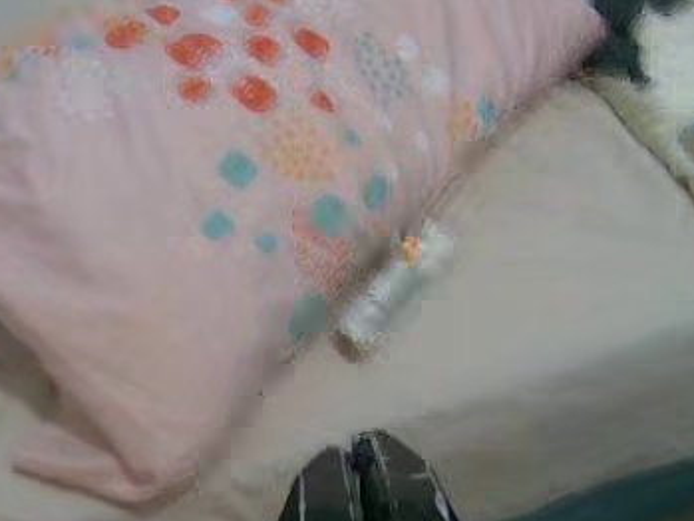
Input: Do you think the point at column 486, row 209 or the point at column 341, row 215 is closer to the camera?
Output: the point at column 341, row 215
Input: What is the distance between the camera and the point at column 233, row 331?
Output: 52.2 centimetres
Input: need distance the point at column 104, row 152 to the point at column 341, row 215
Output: 16.8 centimetres
